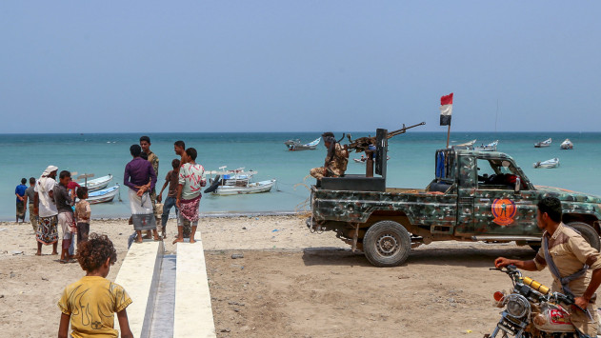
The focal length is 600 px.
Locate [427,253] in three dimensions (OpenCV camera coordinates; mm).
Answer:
(2492, 1671, 11629)

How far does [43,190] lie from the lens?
10009mm

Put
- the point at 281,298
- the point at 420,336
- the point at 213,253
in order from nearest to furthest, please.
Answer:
1. the point at 420,336
2. the point at 281,298
3. the point at 213,253

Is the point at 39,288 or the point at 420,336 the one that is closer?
the point at 420,336

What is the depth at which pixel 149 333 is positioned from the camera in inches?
233

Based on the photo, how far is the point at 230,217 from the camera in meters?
19.6

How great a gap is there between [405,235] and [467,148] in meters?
2.01

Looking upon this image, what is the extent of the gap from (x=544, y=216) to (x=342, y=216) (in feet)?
19.0

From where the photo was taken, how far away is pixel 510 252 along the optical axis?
38.6 ft

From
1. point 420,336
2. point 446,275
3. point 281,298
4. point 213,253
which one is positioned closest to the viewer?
point 420,336

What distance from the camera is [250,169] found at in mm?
51332

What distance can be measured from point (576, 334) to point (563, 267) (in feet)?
1.75

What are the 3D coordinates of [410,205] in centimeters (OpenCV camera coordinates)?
(188, 62, 1016)

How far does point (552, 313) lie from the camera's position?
14.5 ft

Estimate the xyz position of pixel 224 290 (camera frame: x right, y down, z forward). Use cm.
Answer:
(-109, 175, 848)

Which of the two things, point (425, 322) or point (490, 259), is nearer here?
point (425, 322)

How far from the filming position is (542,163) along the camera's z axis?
51396 mm

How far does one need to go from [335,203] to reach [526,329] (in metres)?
5.78

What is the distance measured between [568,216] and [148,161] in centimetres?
723

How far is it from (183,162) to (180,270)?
93.6 inches

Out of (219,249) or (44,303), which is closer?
(44,303)

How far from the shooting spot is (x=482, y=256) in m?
11.4

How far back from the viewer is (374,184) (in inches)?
431
